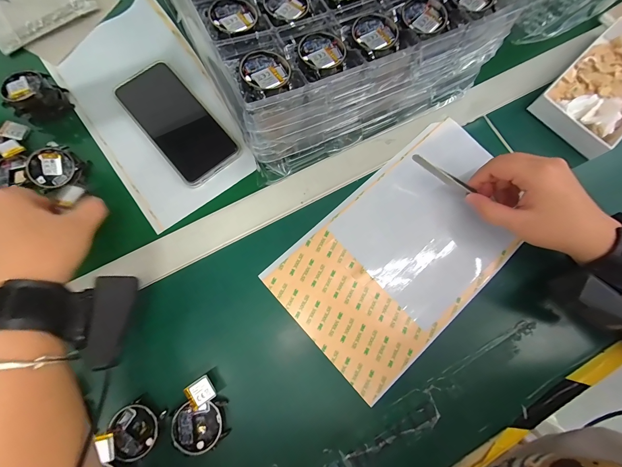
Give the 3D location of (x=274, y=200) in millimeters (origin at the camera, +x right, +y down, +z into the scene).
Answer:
(-41, -38, 325)

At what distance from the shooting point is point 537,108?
350 mm

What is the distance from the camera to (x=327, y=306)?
0.986 feet

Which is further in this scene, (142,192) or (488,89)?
(488,89)

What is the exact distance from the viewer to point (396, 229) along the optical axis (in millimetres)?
361

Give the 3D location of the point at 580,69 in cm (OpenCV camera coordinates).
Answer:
(34.5, -21.0, 36.6)

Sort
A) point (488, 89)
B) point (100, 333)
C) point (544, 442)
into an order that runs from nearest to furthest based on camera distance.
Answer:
point (100, 333), point (544, 442), point (488, 89)

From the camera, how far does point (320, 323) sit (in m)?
0.296

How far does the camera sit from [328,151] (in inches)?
12.90

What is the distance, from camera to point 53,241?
21.8cm

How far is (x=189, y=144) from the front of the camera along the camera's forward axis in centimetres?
33.6

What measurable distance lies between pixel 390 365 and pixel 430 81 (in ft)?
0.997

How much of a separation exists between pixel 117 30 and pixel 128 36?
2.0cm

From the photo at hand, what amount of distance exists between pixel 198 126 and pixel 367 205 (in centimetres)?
22.8

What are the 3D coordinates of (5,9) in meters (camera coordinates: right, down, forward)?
(-0.400, -0.293, 0.373)

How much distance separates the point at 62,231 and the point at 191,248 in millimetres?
104

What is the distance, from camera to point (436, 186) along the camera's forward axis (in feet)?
1.091

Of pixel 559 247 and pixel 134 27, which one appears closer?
pixel 559 247

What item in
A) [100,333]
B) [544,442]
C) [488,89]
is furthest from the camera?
[488,89]

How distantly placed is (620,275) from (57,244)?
472 mm

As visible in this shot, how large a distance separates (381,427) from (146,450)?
0.709 feet

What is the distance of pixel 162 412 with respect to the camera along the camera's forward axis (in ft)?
0.871

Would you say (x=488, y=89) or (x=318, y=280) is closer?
(x=318, y=280)
